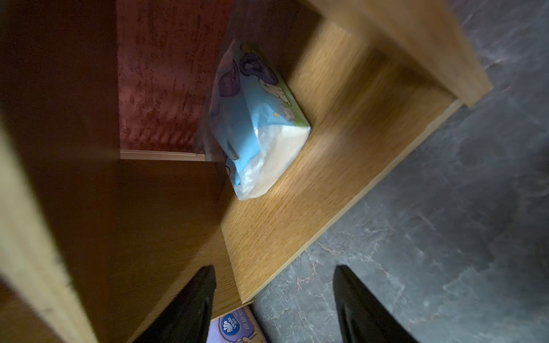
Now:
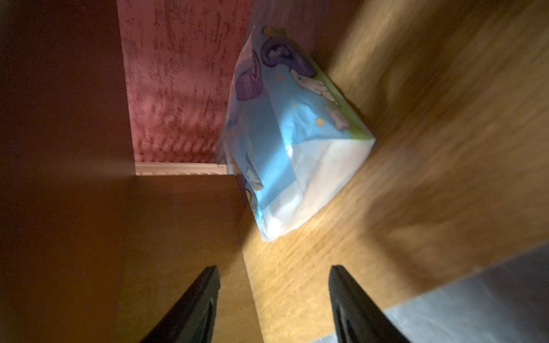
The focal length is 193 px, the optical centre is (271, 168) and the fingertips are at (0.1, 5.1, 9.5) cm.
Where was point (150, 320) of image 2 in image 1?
[141, 276]
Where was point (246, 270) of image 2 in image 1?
[224, 239]
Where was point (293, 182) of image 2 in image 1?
[258, 152]
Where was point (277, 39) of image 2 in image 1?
[251, 55]
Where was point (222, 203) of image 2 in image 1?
[201, 184]
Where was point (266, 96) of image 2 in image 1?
[242, 95]
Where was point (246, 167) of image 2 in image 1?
[227, 146]
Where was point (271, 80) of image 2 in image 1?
[246, 85]
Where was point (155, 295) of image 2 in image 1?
[145, 258]
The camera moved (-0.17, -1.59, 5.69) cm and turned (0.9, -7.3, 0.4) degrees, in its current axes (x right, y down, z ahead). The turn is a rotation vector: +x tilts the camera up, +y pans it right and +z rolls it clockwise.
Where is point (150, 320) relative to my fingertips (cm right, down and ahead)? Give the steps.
Same point in image 1: (141, 276)
Lens distortion: small
With the camera's turn undone = (141, 276) rotated by (-0.9, 7.3, -0.4) degrees = (174, 273)
Shift in y = 273 - 320 = -47 px
Pixels from centre = 273 - 168 = 105 px
Depth = (focal length * move down - pixels from centre * move ahead) / shift = (193 * (-1.59) - 105 * 5.69) / (-47) = (-306.87 - 597.45) / (-47) = -904.32 / (-47) = 19.2 cm
Right of the camera ~ -12.1 cm
Down from the camera ~ 14.2 cm
From the fingertips = (right, down, depth) - fingertips = (-12.1, 14.2, 19.2) - (0.1, 5.1, 9.5) = (-12.2, 9.1, 9.7) cm
Would closing now pinch that exact spot? no
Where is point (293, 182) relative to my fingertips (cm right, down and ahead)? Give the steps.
Same point in image 1: (258, 152)
Lens distortion: small, but non-square pixels can throw off triangulation
Depth by eye ~ 11.5 cm
Right of the camera = (x - centre x) * depth / focal length = (293 - 271) * 11.5 / 193 = 1.3 cm
Down from the camera = (y - centre y) * depth / focal length = (182 - 168) * 11.5 / 193 = 0.8 cm
From the fingertips = (right, down, depth) - fingertips = (1.3, 0.8, 11.5) - (0.1, 5.1, 9.5) = (1.2, -4.3, 2.0) cm
Would closing now pinch that exact spot? no
